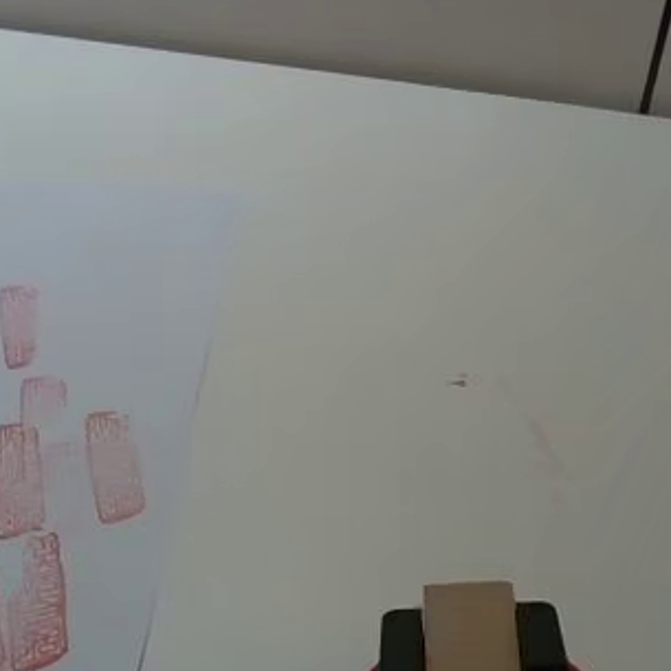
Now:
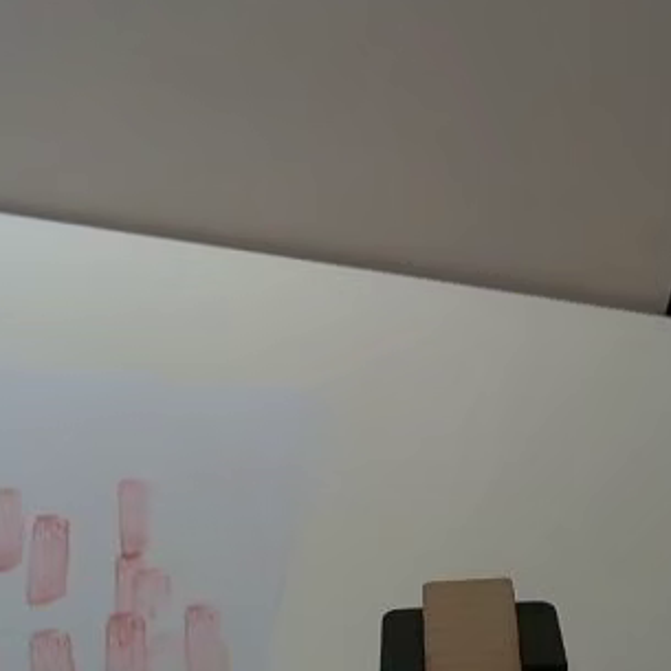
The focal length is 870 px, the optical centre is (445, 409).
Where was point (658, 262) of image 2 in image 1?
[624, 45]
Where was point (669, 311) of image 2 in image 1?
[643, 109]
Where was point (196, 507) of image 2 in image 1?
[100, 310]
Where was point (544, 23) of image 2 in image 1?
out of view
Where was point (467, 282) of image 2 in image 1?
[409, 79]
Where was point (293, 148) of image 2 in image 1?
out of view
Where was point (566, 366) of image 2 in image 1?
[524, 160]
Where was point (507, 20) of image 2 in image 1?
out of view
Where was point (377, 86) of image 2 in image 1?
out of view
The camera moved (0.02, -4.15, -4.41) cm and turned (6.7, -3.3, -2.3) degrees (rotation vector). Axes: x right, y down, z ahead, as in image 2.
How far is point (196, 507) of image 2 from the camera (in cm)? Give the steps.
Same point in image 1: (100, 310)
Lens distortion: small
Corrected for the turn = (100, 310) rotated by (-6.7, 3.3, 2.3) degrees = (161, 401)
Shift in y = 401 - 507 = -106 px
Pixels from centre = 401 - 409 = -8 px
Depth = (focal length × move down - pixels from centre × move ahead) / shift = (870 × (-4.15) - (-8) × (-4.41)) / (-106) = (-3610.5 - 35.28) / (-106) = -3645.78 / (-106) = 34.4 cm
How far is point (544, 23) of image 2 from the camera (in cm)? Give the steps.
Same point in image 1: out of view, so can't triangulate
Depth by eye ≈ 39.8 cm
